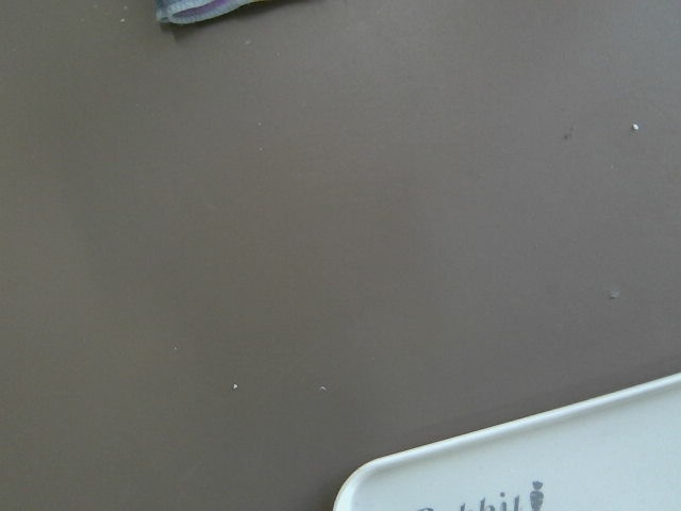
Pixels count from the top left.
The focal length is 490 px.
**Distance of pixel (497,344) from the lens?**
28.1 cm

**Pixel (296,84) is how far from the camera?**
30.4 cm

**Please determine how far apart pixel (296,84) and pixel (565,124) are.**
16.2 cm

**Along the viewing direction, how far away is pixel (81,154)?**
31.4 cm

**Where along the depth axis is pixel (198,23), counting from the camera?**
31.3 cm

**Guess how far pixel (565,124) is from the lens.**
28.7 cm

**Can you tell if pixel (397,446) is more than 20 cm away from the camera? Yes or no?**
yes

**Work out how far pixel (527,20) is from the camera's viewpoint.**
29.3 cm

